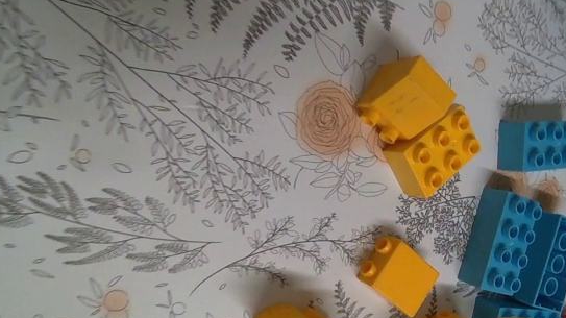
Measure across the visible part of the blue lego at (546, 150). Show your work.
Actual size ≈ 3.0 cm
Edge pixels: (546, 122), (546, 169)
Apparent size = 169 - 122 = 47 px
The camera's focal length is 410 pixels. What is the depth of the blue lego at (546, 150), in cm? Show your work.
Distance from the camera = focal length × actual size / apparent size = 410 × 3.0 / 47 = 26.2 cm
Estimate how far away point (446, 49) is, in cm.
24.3
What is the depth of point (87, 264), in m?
0.18
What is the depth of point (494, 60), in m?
0.26
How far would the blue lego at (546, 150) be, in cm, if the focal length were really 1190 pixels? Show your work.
Distance from the camera = focal length × actual size / apparent size = 1190 × 3.0 / 47 = 76.0 cm
